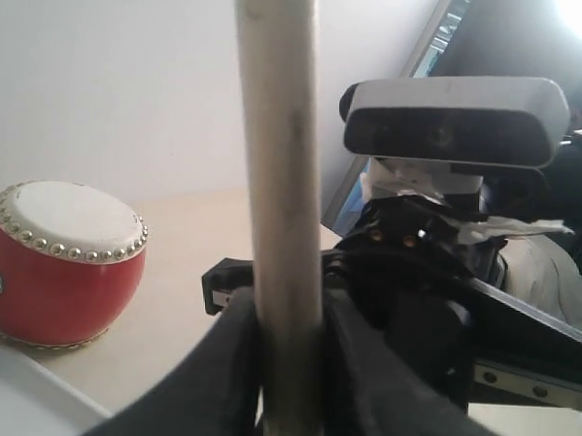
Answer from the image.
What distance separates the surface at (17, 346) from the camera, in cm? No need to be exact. The camera is 43 centimeters from the surface at (17, 346).
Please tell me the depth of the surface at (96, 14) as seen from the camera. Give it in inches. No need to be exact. Depth: 20 inches.
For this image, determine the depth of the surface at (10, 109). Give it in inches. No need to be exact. The surface at (10, 109) sits about 20 inches away.
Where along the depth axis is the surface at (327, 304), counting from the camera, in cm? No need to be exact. It's roughly 11 centimeters from the lens.
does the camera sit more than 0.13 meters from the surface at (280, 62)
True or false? False.
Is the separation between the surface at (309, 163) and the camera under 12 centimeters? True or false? True.
